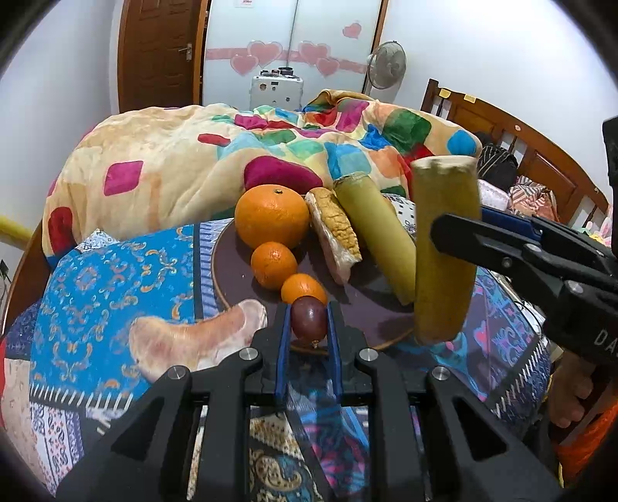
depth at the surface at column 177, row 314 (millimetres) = 161
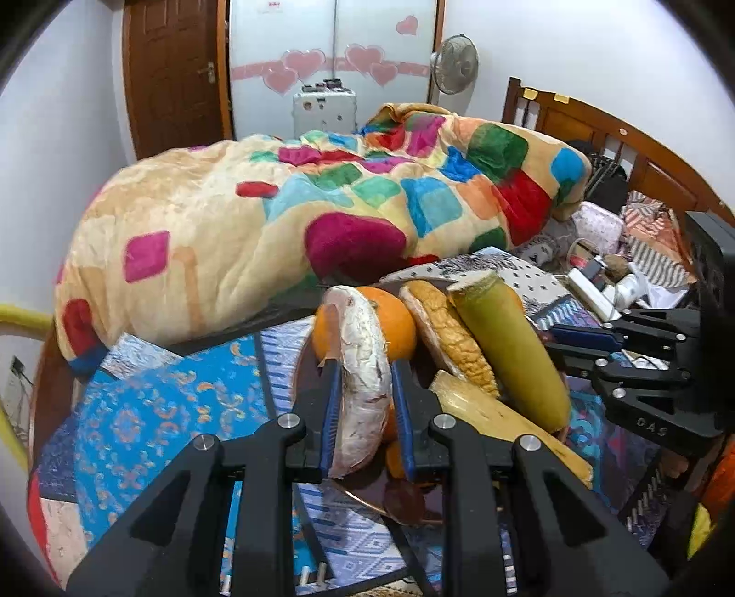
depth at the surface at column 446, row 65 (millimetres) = 1160
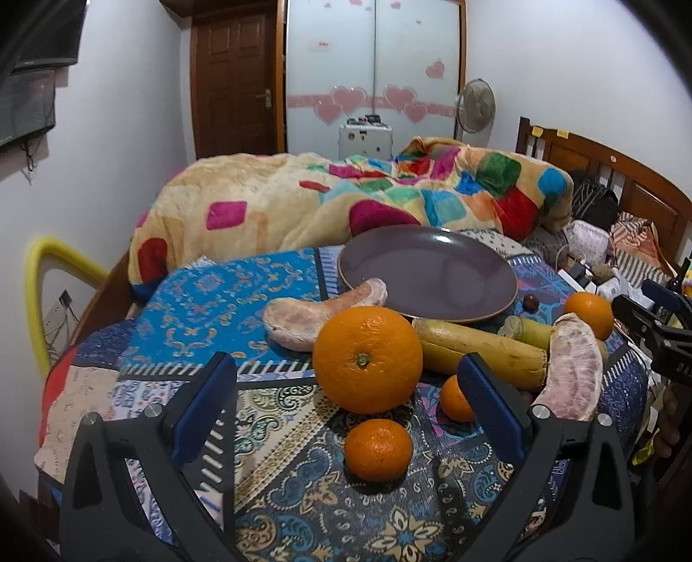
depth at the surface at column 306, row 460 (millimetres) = 127
